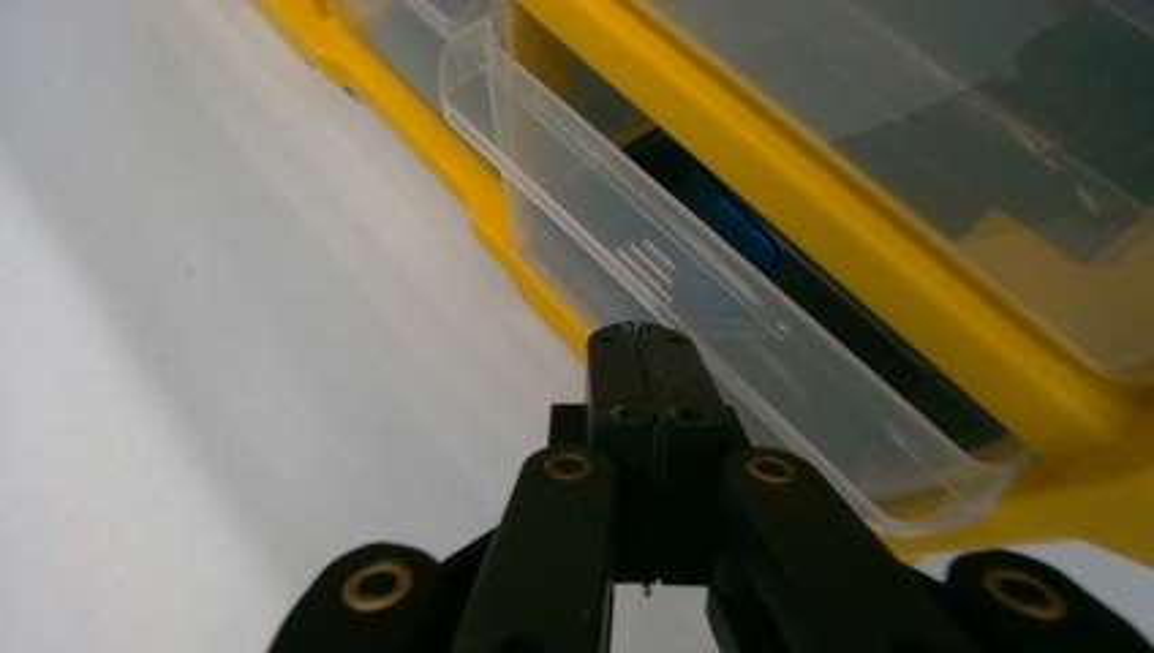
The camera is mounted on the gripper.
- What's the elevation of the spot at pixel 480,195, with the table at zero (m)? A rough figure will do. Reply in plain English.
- Relative to the table, the height of the spot at pixel 480,195 is 0.02 m.
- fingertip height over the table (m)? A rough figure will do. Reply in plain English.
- The fingertips are 0.08 m off the table.
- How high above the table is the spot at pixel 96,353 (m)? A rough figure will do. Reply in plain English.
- Relative to the table, the height of the spot at pixel 96,353 is 0.00 m.
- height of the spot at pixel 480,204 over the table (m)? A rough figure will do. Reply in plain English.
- Measured up from the table, the spot at pixel 480,204 is at 0.02 m.
